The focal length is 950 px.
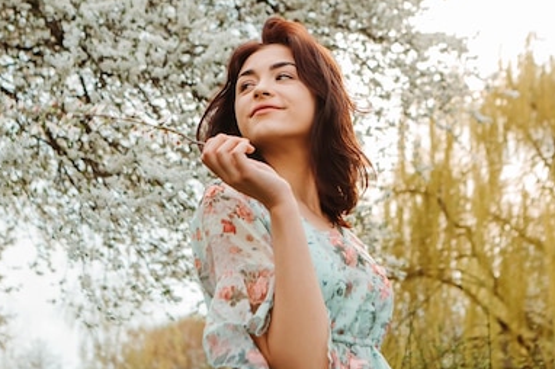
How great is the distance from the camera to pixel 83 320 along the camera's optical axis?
5391mm

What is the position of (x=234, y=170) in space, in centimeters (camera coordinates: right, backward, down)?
(-6, -137, -2)

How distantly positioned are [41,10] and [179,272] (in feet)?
5.03

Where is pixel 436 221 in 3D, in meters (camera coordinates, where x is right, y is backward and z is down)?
(1.67, -9.93, 0.39)

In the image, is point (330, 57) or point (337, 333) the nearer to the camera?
point (337, 333)

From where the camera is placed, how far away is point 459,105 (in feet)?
23.6

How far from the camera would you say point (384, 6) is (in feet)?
17.9

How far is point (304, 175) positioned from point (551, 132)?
9.35 m

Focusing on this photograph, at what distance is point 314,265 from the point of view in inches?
60.1

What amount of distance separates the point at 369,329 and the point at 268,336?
0.29 m

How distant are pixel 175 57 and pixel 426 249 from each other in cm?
593

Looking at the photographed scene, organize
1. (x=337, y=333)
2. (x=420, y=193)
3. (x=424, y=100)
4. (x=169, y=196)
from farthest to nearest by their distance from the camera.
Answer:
(x=420, y=193)
(x=424, y=100)
(x=169, y=196)
(x=337, y=333)

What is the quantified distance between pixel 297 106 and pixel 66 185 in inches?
130

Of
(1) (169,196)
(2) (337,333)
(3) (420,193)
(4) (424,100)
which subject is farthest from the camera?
(3) (420,193)

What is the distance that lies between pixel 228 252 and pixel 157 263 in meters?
3.59

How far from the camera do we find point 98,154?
4875mm

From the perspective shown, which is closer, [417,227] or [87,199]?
[87,199]

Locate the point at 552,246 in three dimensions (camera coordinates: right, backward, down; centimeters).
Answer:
(279, -956, 63)

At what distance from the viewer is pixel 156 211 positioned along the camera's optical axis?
448 centimetres

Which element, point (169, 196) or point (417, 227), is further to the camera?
point (417, 227)

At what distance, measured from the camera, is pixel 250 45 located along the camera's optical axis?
6.11ft

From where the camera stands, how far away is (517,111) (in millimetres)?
10466

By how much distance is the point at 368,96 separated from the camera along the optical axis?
5.47 metres
